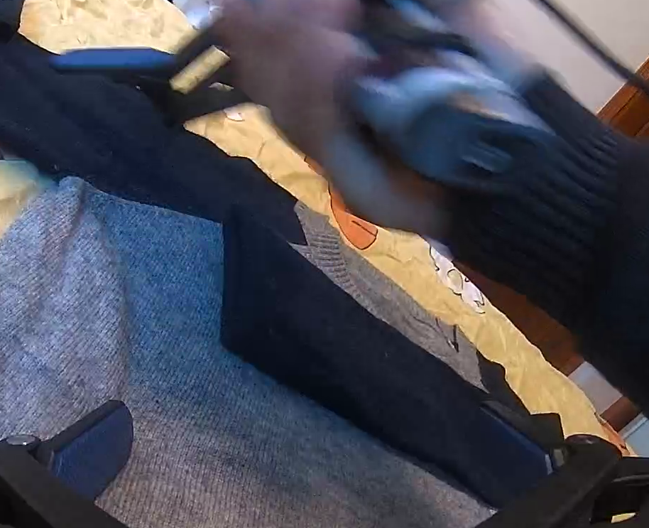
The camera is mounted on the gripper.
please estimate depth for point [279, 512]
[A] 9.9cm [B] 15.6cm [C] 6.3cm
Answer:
B
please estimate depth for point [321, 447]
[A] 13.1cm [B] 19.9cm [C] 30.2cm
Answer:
B
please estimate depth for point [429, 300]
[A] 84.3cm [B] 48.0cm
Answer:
B
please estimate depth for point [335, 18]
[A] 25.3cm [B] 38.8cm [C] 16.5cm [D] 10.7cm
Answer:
C
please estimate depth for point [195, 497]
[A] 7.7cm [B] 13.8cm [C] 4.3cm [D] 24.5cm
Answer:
B
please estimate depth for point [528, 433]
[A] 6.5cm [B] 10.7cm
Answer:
B
